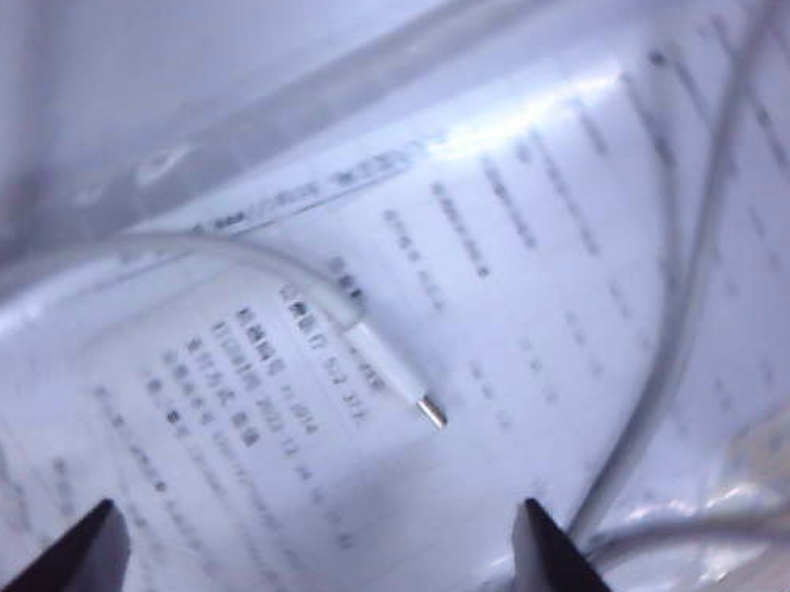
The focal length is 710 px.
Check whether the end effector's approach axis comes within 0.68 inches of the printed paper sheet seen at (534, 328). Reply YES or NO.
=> NO
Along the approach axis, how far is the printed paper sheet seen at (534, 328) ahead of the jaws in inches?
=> 2.0
